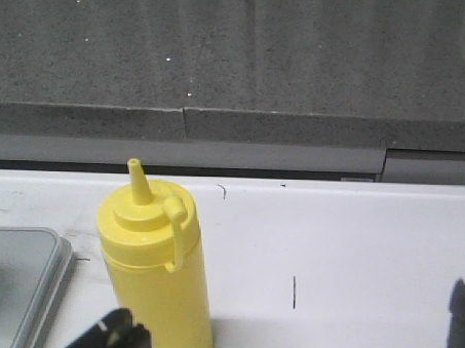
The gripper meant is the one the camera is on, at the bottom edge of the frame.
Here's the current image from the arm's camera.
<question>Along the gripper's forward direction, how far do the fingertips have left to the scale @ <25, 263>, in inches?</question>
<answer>11.4 in</answer>
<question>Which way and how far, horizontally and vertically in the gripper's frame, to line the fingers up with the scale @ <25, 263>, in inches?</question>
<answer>left by 8.9 in and down by 5.1 in</answer>
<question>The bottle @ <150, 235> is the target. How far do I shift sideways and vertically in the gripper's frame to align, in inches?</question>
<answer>left by 3.3 in and down by 2.0 in</answer>
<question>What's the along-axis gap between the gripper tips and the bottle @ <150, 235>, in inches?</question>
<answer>6.7 in</answer>
